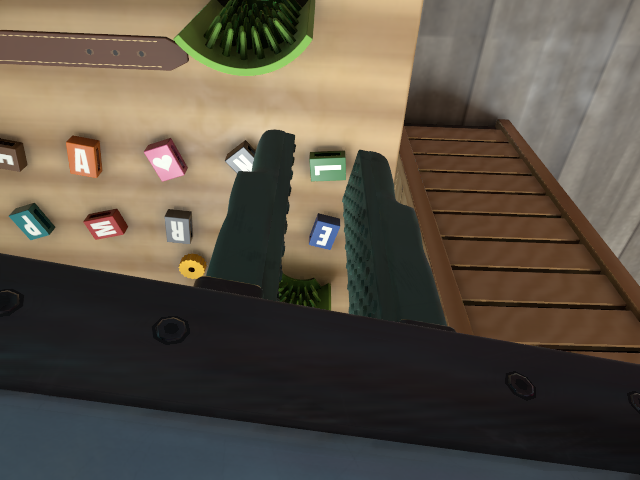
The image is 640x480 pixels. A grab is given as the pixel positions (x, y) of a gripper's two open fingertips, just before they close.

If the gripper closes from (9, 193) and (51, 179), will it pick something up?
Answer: No

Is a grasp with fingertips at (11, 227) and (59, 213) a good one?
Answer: Yes

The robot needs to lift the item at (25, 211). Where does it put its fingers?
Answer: [[14, 225], [55, 213]]

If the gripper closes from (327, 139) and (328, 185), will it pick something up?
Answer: Yes

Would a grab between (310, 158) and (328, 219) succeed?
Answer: No

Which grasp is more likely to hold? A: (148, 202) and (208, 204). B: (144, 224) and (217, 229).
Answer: B

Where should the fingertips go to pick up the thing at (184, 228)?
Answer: [[157, 222], [204, 227]]

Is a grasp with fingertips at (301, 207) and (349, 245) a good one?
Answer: Yes

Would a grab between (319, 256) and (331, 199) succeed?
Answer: Yes

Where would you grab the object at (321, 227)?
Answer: [[301, 224], [347, 234]]

